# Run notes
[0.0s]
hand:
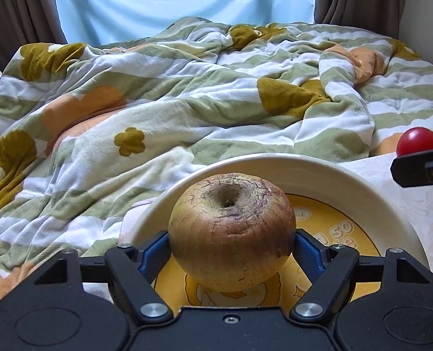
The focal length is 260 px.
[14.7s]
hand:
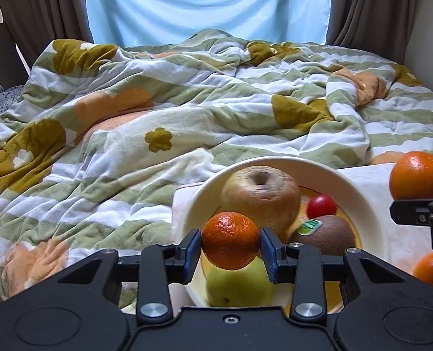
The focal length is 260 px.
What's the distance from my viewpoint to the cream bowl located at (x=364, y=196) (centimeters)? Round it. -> From the lens, the cream bowl located at (x=364, y=196) is about 23 cm away.
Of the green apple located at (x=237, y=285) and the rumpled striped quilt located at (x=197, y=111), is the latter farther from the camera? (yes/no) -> Yes.
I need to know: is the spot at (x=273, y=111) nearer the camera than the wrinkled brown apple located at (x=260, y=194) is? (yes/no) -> No.
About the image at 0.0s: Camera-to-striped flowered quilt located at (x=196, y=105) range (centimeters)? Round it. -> From where the picture was taken, the striped flowered quilt located at (x=196, y=105) is about 55 cm away.
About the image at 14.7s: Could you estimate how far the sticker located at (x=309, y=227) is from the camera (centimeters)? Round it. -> The distance from the camera to the sticker located at (x=309, y=227) is 21 cm.
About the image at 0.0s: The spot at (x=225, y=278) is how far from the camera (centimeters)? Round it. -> The distance between the camera and the spot at (x=225, y=278) comes out to 12 cm.
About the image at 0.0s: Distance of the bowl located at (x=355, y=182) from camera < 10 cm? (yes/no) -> No.
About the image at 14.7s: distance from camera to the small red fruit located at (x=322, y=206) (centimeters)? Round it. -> Seen from the camera, the small red fruit located at (x=322, y=206) lies at a depth of 24 cm.
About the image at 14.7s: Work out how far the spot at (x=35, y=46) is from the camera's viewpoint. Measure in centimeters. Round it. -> The distance between the camera and the spot at (x=35, y=46) comes out to 98 cm.
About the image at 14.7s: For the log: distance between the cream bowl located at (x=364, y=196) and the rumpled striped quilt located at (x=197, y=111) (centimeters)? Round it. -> Between the cream bowl located at (x=364, y=196) and the rumpled striped quilt located at (x=197, y=111), the distance is 48 cm.
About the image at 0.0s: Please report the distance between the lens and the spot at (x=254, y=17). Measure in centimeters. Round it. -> The picture puts the spot at (x=254, y=17) at a depth of 115 cm.
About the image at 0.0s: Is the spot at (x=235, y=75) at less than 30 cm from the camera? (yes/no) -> No.
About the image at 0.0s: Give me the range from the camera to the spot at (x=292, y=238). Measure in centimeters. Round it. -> As far as I can tell, the spot at (x=292, y=238) is 13 cm from the camera.
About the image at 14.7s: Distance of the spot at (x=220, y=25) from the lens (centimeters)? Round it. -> The spot at (x=220, y=25) has a depth from the camera of 121 cm.
